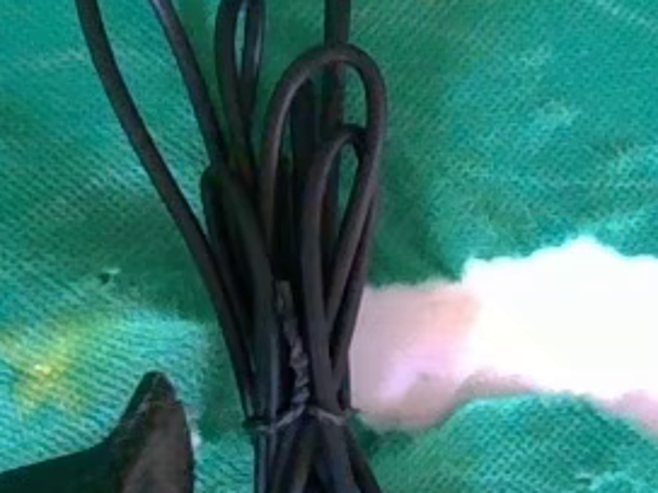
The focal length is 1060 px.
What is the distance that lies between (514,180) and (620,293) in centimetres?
2.6

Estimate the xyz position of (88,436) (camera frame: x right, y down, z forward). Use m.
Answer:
(-0.036, 0.029, 0.165)

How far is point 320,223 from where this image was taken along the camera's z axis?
0.16 metres

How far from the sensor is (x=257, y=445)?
0.16m

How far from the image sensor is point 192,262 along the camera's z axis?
0.552ft

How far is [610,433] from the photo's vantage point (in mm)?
167

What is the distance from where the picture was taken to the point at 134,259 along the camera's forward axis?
6.62 inches

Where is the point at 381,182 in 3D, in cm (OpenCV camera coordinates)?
(0.9, -1.0, 16.5)

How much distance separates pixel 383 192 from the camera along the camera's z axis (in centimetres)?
17.0

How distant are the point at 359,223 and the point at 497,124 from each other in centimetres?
3.0

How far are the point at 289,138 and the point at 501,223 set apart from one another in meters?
0.04

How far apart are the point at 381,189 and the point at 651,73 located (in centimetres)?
5.1

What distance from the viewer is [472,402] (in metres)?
0.17

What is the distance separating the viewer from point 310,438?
0.506 feet

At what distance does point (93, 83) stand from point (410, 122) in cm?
5.0

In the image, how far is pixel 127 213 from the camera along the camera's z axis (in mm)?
169

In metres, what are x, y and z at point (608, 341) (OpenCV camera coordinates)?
(0.046, 0.016, 0.169)
